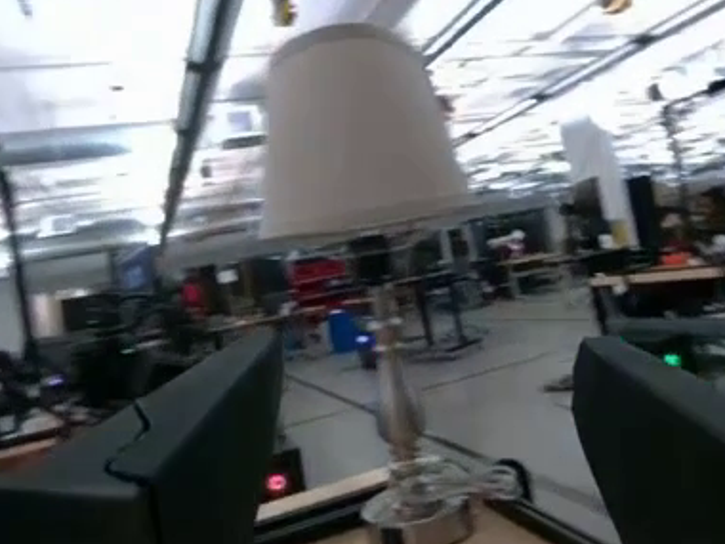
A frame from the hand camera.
Question: Determine whether the spot at pixel <697, 8> or the spot at pixel <668, 268> is closer to the camera.
Answer: the spot at pixel <668, 268>

Question: Of the spot at pixel <304, 306> and the spot at pixel <689, 42>, which sits deeper in the scene?
Answer: the spot at pixel <304, 306>

Question: dist the spot at pixel <296, 275> to the spot at pixel <304, 306>? Give it in centimeters. Don't use digits.
Answer: thirty-three centimetres

Question: Out of the spot at pixel <296, 275> and the spot at pixel <577, 63>, which one is the farther away?
Answer: the spot at pixel <296, 275>

Question: Camera-to-spot at pixel <706, 359> range? Give it in centimeters. Don't use digits.
Answer: three hundred seventy-nine centimetres

